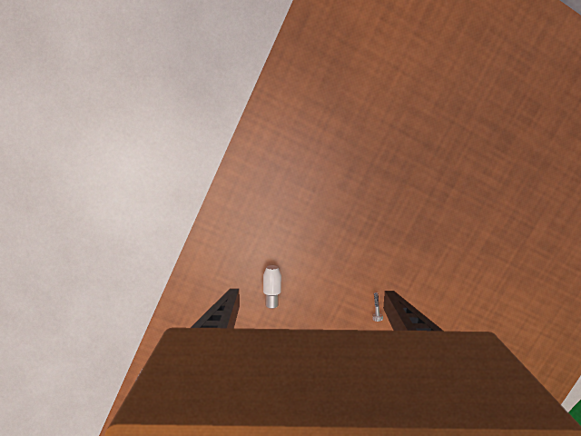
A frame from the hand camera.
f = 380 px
1. Work out how far the plug near (271,286) is from point (154,79).
(A) 307 millimeters
(B) 182 millimeters
(C) 65 millimeters
(D) 108 millimeters
(B)
2. How far does the camera sit from the plug near (271,286)?
(A) 313 millimeters
(B) 455 millimeters
(C) 662 millimeters
(D) 215 millimeters
(A)
3. Please tell me the depth of the bolt near (377,313) as seen from the camera.
(A) 342 millimeters
(B) 706 millimeters
(C) 3012 millimeters
(D) 1458 millimeters
(A)
4. does point (154,79) exceed 200 millimeters in distance from the camera
(A) Yes
(B) No
(A)
5. Camera-to-point (402,146) range?
(A) 131 millimeters
(B) 315 millimeters
(C) 203 millimeters
(B)
6. What distance is point (340,250) from the camera at?
(A) 232 millimeters
(B) 330 millimeters
(C) 163 millimeters
(B)
7. Estimate how far from the lens point (23,76) is.
(A) 269 millimeters
(B) 529 millimeters
(C) 69 millimeters
(D) 137 millimeters
(A)
